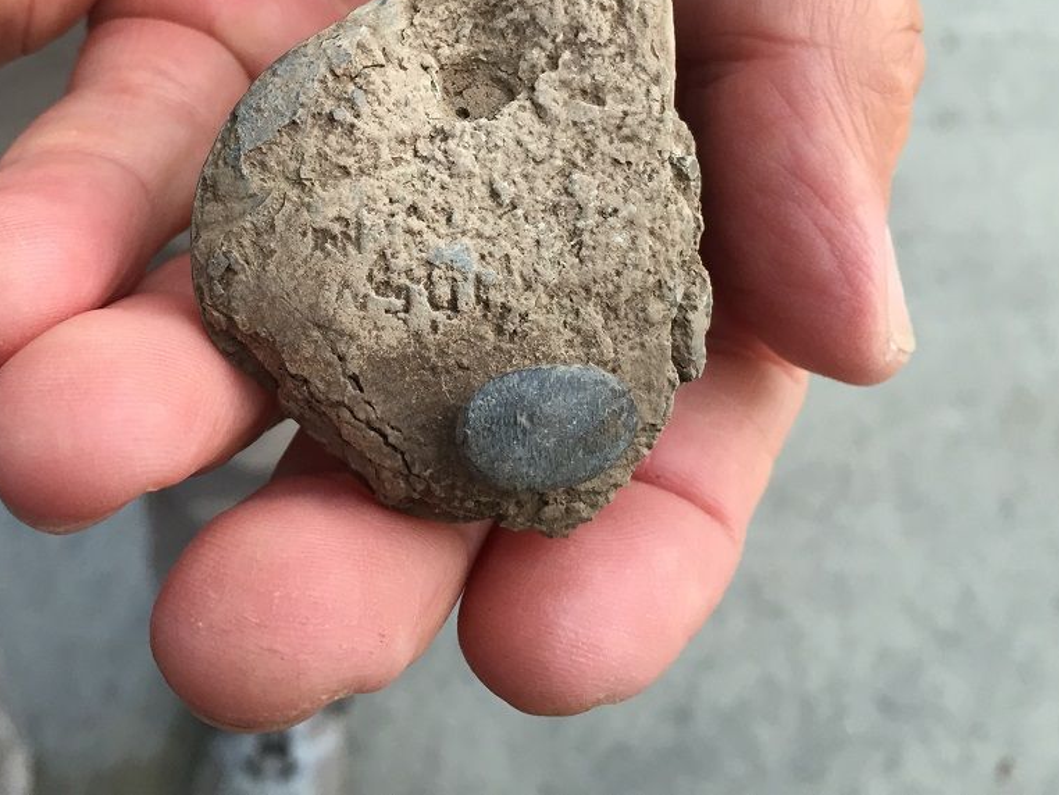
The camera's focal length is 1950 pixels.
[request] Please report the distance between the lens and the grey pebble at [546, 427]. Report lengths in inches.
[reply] 7.0 inches
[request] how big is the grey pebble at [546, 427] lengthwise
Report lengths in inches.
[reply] 0.6 inches
